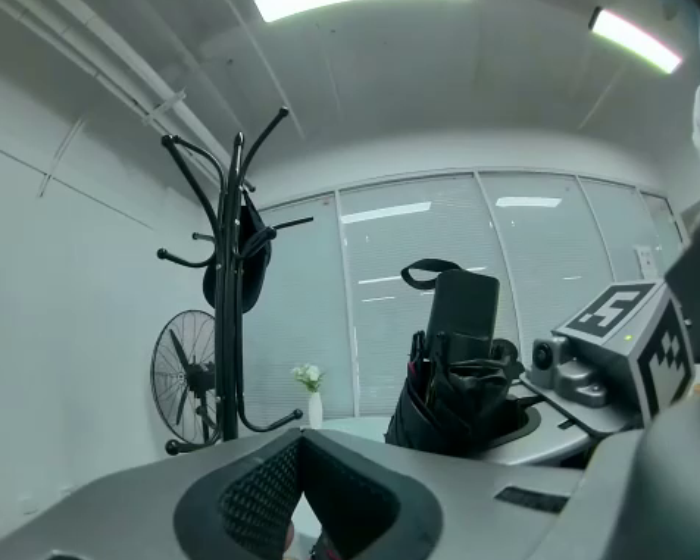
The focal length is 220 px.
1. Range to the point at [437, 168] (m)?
Somewhere near 1.730m.
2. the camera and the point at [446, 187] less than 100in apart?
Yes.
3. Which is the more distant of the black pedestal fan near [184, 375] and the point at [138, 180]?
That would be the point at [138, 180].
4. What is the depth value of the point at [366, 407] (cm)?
Around 132.1cm.
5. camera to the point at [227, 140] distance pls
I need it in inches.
Estimated at 77.1in.
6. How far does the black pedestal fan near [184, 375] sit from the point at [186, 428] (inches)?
Best guess: 13.3in.
